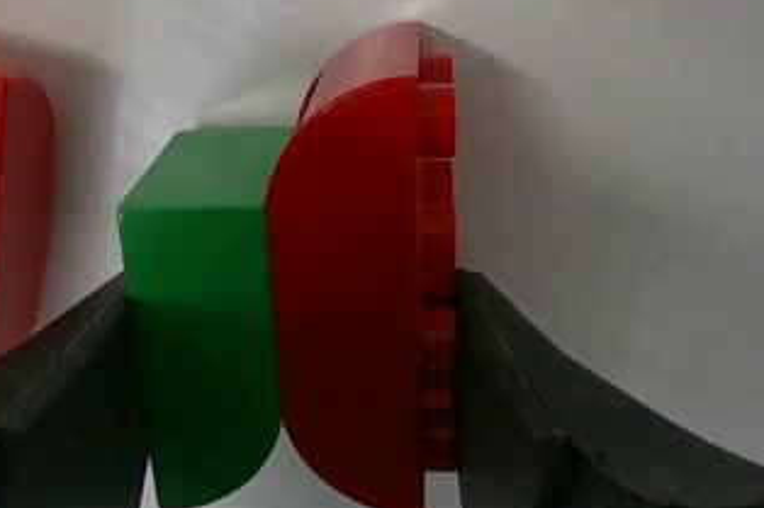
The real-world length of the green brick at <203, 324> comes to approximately 2 inches.
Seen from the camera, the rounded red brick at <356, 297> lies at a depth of 5 inches.
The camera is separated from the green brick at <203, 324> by 5 inches.
